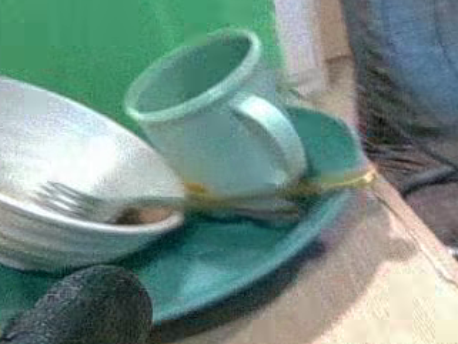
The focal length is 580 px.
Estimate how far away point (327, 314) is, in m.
0.270
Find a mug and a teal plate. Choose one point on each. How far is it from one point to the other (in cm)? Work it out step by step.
Mug: pixel (207, 104), depth ≈ 28.6 cm
Teal plate: pixel (210, 259), depth ≈ 31.6 cm
Gap in the image plane ≈ 7.6 cm
Depth gap = 31.6 - 28.6 = 3.0 cm
Straight-line distance = √(gap in the image plane² + depth gap²) = √(7.6² + 3.0²) = 8.2 cm
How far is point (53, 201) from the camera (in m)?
0.345
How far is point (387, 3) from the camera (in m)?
0.603
